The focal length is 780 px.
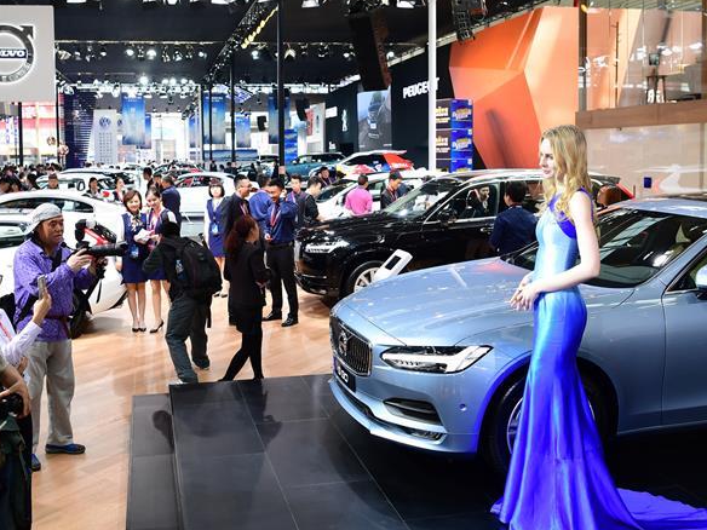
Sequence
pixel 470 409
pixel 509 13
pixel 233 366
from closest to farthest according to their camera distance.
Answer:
pixel 470 409, pixel 233 366, pixel 509 13

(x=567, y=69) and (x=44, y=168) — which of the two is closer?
(x=567, y=69)

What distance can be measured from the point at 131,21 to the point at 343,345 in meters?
23.4

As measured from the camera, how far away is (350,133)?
129 feet

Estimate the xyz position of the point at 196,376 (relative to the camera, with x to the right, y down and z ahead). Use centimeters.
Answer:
(-124, 89, 616)

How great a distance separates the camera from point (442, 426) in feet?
12.8

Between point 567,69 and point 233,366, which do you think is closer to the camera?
point 233,366

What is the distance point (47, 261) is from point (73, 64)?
34678 mm

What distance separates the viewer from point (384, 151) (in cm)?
2475

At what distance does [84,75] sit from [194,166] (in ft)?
29.6

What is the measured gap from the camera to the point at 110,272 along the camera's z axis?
853 centimetres

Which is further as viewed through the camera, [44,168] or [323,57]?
[323,57]

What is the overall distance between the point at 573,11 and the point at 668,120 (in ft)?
34.6

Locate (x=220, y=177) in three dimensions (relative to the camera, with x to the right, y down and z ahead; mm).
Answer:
(-3309, -2189, 19281)

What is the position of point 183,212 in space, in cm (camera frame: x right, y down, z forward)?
(-421, -130, 1909)

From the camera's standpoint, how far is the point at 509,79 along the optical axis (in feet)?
75.5

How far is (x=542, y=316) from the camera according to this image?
3325 millimetres

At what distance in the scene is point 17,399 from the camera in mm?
2741

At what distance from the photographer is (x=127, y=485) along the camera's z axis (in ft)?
14.9

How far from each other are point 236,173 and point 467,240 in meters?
14.7

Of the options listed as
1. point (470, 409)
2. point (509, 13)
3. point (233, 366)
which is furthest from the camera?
point (509, 13)

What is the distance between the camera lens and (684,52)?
1249 centimetres

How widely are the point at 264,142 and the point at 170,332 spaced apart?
4355cm
